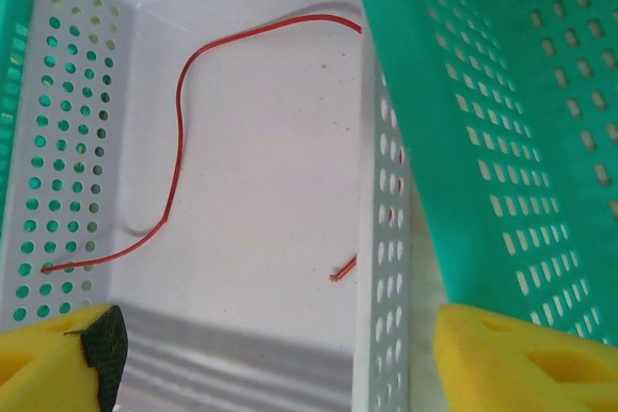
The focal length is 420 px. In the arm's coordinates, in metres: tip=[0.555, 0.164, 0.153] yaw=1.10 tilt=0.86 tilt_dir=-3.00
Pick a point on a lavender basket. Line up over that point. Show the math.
Lavender basket: pixel (85, 66)
Going straight down, the gripper lands at: (369, 303)
Offset right in the image ≈ -0.233 m
Offset up in the image ≈ 0.160 m
Image right, in the arm's axes = (cos(yaw), sin(yaw)) = (cos(1.10), sin(1.10)) = (0.454, 0.891)
Image up, in the arm's axes = (-sin(yaw), cos(yaw)) = (-0.891, 0.454)
Move = offset right · image right + offset up · image up = -0.233 · (0.454, 0.891) + 0.160 · (-0.891, 0.454) = (-0.248, -0.135) m
Goal = tip + move = (0.555, 0.164) + (-0.248, -0.135) = (0.307, 0.029) m
Length of the move = √((-0.248)² + (-0.135)²) = 0.282 m
Lined up before the move (within 0.02 m)? 0.282 ≥ 0.02, so no
